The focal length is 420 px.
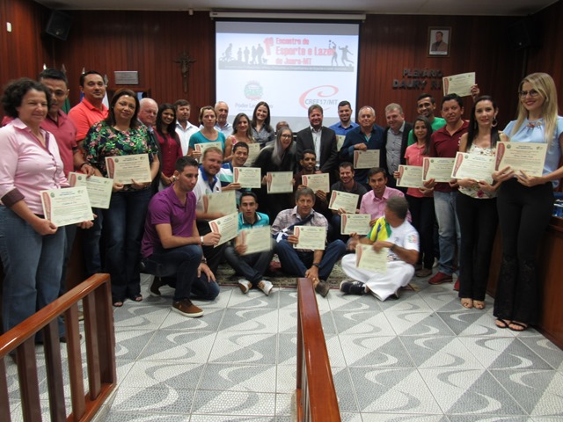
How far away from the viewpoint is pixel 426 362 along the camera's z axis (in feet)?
7.72

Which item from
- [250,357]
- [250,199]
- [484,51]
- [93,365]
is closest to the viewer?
[93,365]

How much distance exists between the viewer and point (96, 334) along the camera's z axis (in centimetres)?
176

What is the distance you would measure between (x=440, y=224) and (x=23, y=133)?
3098 mm

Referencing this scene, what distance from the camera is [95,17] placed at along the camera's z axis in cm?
633

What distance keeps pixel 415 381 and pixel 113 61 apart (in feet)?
20.6

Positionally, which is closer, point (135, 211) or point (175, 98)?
point (135, 211)

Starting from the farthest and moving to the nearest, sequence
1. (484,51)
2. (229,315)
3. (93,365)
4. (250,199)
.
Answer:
(484,51) > (250,199) > (229,315) > (93,365)

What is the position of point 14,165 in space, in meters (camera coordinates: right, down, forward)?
(-1.31, -0.22, 2.04)

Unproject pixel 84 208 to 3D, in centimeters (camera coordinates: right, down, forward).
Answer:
(-111, -1, 236)

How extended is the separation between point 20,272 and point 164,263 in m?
1.03

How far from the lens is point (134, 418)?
6.04 ft

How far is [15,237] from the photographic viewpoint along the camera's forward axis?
6.88 feet

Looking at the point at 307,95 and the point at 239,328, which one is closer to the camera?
the point at 239,328

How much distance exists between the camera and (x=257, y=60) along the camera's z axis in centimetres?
643

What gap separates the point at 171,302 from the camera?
3240 mm

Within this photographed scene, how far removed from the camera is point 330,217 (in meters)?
4.43

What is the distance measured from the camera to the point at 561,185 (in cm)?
555

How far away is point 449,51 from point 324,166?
11.7 ft

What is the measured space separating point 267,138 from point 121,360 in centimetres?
280

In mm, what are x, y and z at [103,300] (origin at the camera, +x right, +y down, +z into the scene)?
(-776, 389, 1818)

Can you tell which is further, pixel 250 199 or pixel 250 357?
pixel 250 199

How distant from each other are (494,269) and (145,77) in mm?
5589
